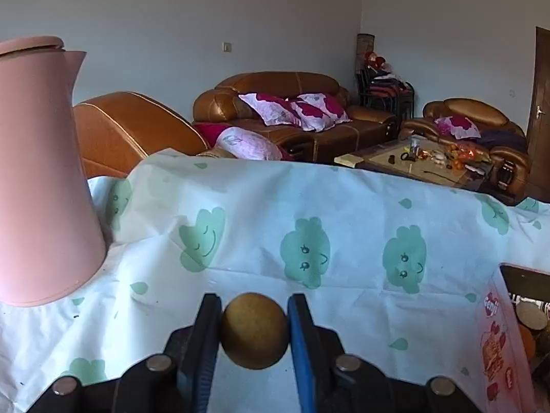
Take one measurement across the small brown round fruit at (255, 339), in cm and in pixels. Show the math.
Real span ≈ 2.9 cm
Edge pixels: (255, 292), (255, 370)
Apparent span = 370 - 292 = 78 px
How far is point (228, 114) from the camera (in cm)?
232.4
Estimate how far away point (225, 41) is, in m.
2.490
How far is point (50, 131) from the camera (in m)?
0.202
